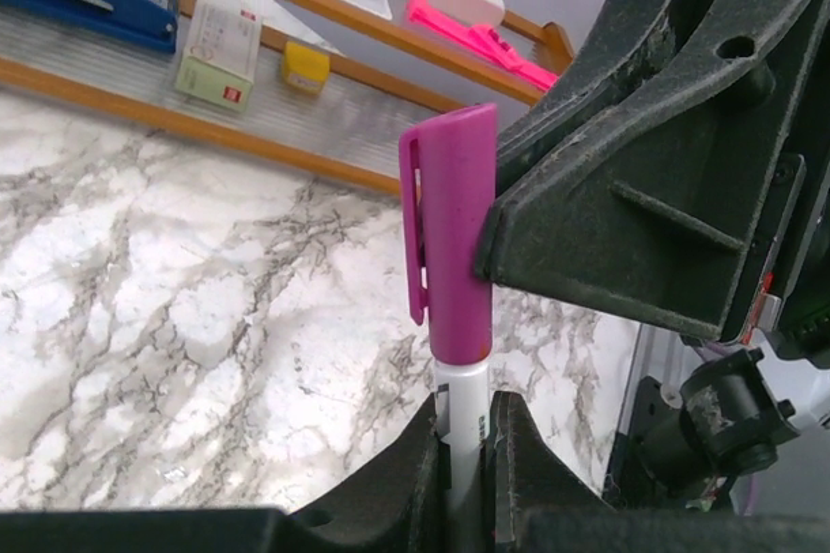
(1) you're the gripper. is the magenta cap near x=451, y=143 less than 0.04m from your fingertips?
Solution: nope
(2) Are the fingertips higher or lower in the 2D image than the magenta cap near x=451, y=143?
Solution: lower
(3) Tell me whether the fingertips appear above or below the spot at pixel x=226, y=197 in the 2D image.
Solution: below
